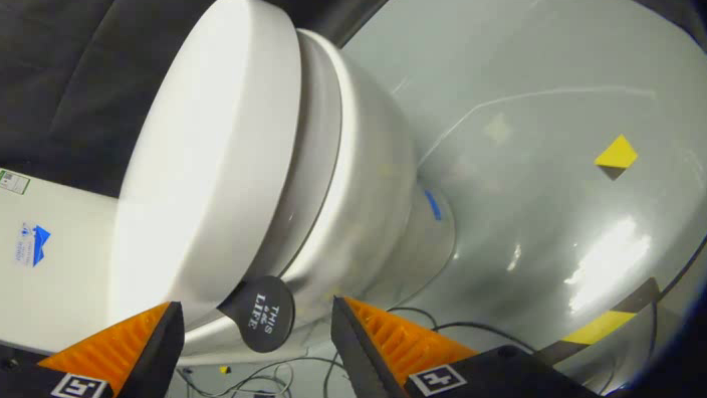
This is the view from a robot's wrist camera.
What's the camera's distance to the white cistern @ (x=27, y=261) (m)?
0.291
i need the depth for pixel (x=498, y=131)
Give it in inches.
20.8
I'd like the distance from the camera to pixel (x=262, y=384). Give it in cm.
65.8
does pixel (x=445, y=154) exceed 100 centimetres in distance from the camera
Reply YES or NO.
NO
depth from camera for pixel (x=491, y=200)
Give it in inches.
20.4
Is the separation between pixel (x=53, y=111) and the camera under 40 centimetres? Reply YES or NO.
NO
